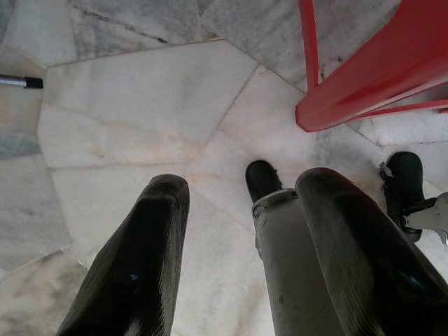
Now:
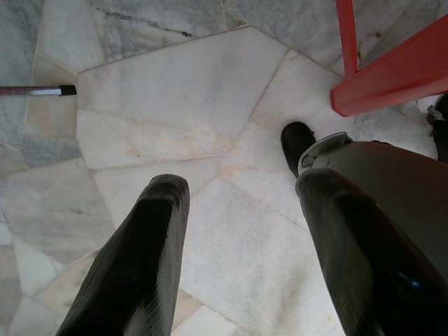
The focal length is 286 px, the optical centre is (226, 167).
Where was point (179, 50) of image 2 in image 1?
[153, 55]
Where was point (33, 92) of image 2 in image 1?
out of view
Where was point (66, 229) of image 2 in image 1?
[14, 231]
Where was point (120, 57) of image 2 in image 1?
[93, 55]
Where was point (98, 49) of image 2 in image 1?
[71, 46]
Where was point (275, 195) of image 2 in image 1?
[238, 205]
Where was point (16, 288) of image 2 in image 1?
out of view
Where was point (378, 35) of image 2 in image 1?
[340, 60]
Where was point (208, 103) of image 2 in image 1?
[177, 109]
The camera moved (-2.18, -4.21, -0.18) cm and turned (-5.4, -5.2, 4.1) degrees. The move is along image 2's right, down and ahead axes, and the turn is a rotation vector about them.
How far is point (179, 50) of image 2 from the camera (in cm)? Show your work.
In image 1: (153, 55)
Lens distortion: small
Corrected for the turn = (153, 55) rotated by (5.4, 5.2, -4.1) degrees = (169, 30)
Shift in y = 30 - 50 = -20 px
Pixels from centre = 30 - 167 = -137 px
Depth = (focal length × move down - pixels from centre × move ahead) / shift = (286 × (-4.21) - (-137) × (-0.18)) / (-20) = (-1204.06 - 24.66) / (-20) = -1228.72 / (-20) = 61.4 cm
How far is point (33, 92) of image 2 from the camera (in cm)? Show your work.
In image 1: out of view, so can't triangulate
Depth by eye ≈ 61.8 cm
